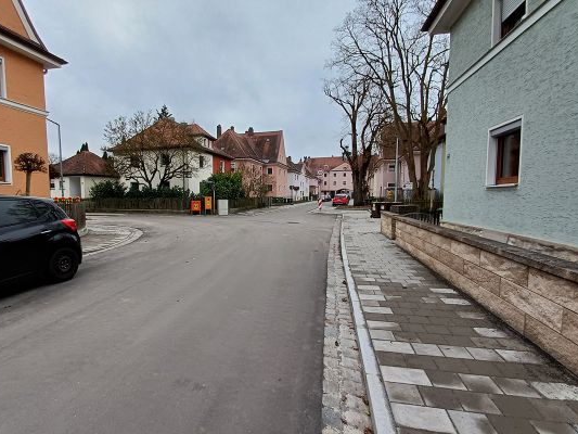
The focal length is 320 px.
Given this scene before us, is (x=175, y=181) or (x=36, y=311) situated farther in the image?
(x=175, y=181)

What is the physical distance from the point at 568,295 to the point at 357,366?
197 centimetres

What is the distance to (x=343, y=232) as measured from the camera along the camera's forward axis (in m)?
13.7

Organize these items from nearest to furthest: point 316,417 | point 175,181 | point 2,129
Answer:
point 316,417 < point 2,129 < point 175,181

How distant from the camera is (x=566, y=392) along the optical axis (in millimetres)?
2678

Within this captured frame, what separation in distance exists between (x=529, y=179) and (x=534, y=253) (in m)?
3.12

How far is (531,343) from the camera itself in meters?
3.50

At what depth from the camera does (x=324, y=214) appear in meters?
27.4

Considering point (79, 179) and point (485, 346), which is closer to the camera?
point (485, 346)

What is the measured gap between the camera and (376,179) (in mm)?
54009

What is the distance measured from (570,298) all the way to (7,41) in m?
15.7

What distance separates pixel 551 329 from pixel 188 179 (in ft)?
111

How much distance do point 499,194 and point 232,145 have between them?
41.7 metres

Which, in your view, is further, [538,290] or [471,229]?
[471,229]

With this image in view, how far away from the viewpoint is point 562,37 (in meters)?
5.39

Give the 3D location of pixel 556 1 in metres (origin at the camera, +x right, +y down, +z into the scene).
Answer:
(4.33, -3.49, 5.45)

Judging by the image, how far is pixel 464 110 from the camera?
905 centimetres

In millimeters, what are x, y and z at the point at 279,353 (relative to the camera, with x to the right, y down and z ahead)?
(-109, 1457, 3478)

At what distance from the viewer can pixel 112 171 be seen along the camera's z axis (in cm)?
3004

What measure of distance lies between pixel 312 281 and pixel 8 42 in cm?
1302

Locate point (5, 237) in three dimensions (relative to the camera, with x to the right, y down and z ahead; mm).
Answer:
(-4424, 311, 4885)

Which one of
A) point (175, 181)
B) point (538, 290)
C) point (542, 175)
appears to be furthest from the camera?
point (175, 181)

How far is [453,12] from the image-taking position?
9362 mm
